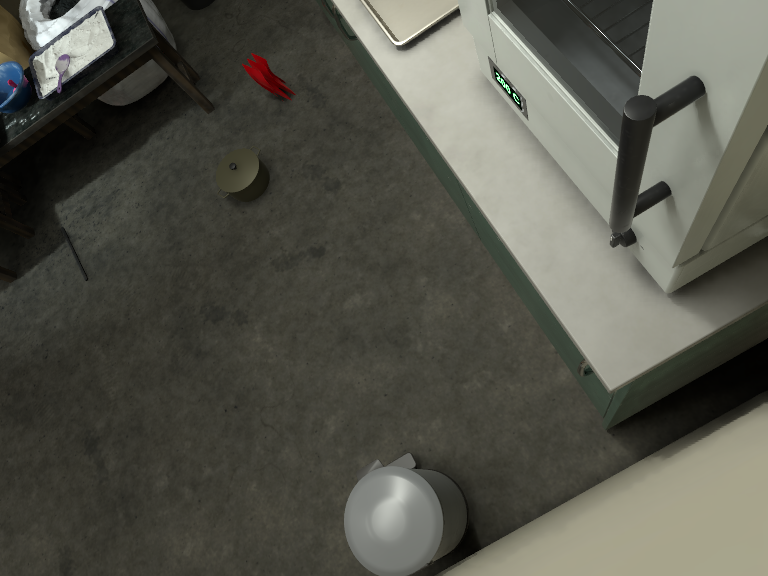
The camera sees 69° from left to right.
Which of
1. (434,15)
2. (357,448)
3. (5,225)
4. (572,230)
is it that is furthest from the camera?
(5,225)

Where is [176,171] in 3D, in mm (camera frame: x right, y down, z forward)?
(-904, -508, 2424)

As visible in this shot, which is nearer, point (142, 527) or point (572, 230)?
point (572, 230)

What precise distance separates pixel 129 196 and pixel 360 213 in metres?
1.124

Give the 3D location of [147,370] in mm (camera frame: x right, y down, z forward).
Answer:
(-910, 317, 2140)

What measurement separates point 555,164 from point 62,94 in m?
2.000

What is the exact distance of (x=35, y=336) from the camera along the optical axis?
2.378 meters

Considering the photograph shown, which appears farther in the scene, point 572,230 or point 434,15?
point 434,15

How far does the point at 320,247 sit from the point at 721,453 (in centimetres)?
172.3

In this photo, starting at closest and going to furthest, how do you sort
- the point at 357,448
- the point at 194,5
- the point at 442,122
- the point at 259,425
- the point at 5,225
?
the point at 442,122 → the point at 357,448 → the point at 259,425 → the point at 5,225 → the point at 194,5

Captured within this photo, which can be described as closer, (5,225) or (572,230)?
(572,230)

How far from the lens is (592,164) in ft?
2.318

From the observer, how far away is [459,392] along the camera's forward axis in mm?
1741

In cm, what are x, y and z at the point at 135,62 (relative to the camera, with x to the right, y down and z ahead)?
(-95.3, -86.5, 213.3)

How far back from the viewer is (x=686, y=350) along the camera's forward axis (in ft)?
2.562

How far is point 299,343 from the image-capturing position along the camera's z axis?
1971 mm

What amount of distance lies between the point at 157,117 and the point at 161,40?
365 mm

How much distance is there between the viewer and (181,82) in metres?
2.284

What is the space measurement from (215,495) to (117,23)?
180.0cm

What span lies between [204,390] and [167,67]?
4.183 ft

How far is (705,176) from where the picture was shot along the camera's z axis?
1.556 feet

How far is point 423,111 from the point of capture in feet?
3.313

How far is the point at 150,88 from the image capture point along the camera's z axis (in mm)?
2594
